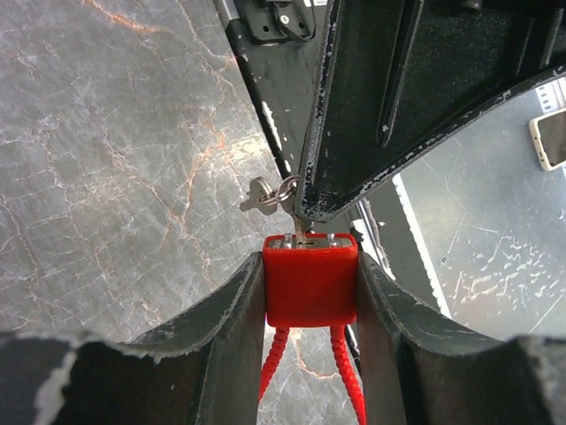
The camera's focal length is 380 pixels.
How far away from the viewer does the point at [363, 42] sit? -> around 109mm
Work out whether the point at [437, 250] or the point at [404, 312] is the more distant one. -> the point at [437, 250]
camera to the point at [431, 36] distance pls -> around 106mm
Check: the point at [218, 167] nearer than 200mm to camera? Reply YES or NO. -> NO
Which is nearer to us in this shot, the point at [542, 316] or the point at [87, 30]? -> the point at [87, 30]
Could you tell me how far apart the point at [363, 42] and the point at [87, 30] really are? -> around 260mm
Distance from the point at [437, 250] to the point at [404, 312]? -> around 357mm
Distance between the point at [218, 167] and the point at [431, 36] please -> around 234mm
